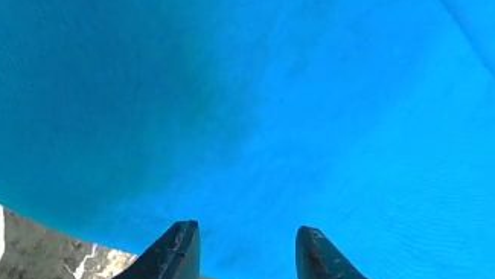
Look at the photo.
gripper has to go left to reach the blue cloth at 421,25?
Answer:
No
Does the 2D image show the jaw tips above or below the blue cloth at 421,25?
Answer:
Below
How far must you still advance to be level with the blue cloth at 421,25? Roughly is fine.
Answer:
7 cm
